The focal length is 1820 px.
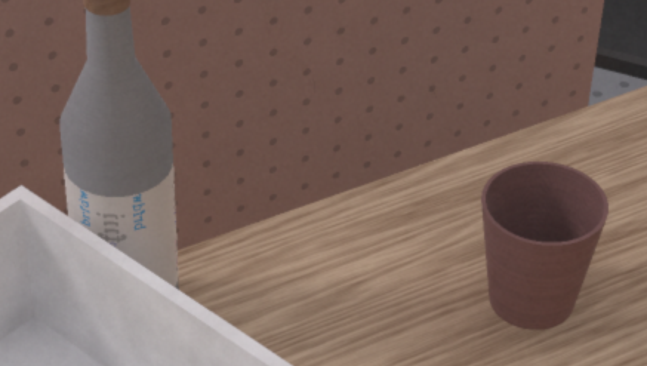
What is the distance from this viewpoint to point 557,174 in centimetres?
134.3

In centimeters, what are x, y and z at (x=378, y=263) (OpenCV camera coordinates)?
(4.2, 6.2, 140.0)

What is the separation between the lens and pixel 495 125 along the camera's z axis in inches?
80.00

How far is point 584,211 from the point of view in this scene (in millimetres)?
1341

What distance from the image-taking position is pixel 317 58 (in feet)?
6.010

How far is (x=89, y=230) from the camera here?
125.2cm

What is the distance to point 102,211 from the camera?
123.5 centimetres

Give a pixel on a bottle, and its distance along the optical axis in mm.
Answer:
[119,137], 1198 mm

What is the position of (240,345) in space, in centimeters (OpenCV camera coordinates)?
(-5.3, 10.5, 116.5)

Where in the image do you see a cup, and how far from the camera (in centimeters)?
(547, 214), 136.4 centimeters

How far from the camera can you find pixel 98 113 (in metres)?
1.194

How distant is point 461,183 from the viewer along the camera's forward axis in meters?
1.473

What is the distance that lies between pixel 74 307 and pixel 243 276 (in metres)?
0.150
